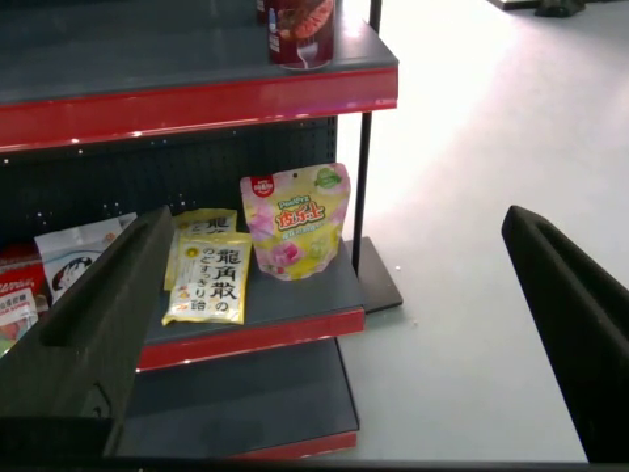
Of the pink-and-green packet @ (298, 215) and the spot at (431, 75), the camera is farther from the spot at (431, 75).
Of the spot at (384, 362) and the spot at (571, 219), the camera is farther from the spot at (571, 219).
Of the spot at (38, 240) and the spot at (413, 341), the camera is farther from the spot at (413, 341).
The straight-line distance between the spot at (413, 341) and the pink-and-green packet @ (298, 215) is 88 cm.
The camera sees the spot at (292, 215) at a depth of 72 cm.
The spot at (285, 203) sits 70 cm from the camera.
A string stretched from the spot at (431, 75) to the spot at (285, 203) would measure 232 cm.
